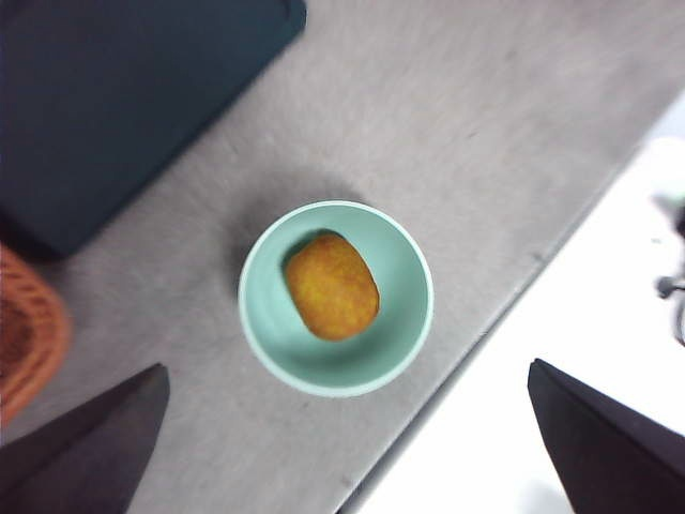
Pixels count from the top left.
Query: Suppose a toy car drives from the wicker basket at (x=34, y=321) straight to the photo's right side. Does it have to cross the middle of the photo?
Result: yes
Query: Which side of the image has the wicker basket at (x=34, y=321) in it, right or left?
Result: left
